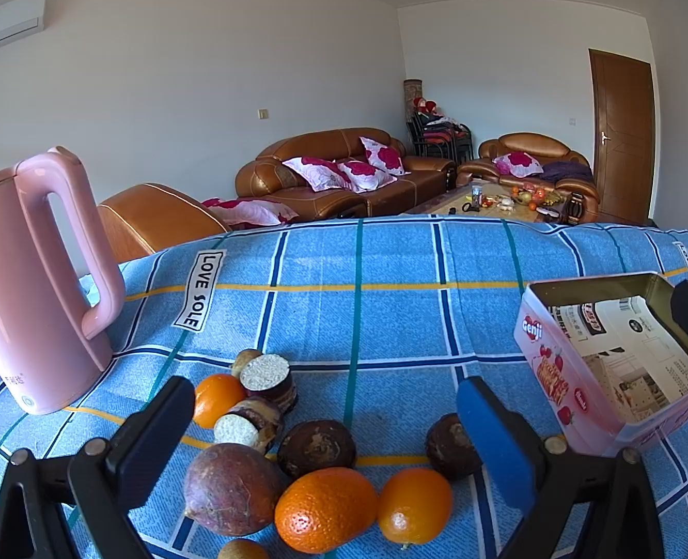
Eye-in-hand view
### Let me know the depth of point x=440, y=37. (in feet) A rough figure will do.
10

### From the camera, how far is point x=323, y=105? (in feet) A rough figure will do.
9

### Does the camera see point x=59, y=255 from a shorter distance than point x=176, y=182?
yes

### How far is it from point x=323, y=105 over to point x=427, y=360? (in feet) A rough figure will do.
10

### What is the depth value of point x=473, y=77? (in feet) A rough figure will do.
11

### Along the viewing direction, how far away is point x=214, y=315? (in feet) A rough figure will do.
1

